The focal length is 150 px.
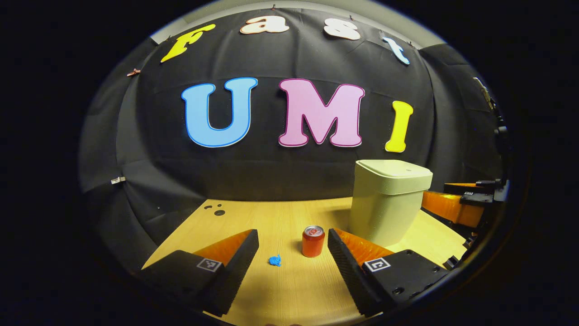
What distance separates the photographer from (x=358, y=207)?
0.41 metres

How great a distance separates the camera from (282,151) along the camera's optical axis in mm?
575

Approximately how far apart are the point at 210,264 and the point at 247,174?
1.851ft

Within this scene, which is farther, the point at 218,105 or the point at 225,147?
the point at 225,147

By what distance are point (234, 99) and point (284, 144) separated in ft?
0.92

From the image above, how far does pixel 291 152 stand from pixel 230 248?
50.5cm

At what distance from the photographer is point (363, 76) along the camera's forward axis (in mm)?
445

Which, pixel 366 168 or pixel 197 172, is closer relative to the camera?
pixel 366 168

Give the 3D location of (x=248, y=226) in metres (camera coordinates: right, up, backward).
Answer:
(-0.162, -0.262, -0.508)

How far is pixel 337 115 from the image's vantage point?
51.9 cm

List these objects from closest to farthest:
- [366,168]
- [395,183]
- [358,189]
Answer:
[395,183] → [366,168] → [358,189]

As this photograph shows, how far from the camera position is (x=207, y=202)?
0.69 meters

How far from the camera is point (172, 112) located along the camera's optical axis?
43.8 cm

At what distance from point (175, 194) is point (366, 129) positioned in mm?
994

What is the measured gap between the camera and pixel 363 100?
48.9 cm

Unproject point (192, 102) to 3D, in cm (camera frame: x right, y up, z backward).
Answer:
(-39.9, 30.3, -44.0)

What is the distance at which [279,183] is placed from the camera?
64.1 centimetres

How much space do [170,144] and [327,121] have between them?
2.333 feet

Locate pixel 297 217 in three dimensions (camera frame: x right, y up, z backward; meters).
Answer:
(0.033, -0.238, -0.579)

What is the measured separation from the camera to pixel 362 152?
1.878ft

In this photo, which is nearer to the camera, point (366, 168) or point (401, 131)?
point (366, 168)

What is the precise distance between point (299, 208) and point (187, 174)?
1.877ft

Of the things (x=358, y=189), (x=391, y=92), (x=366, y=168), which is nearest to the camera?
(x=366, y=168)
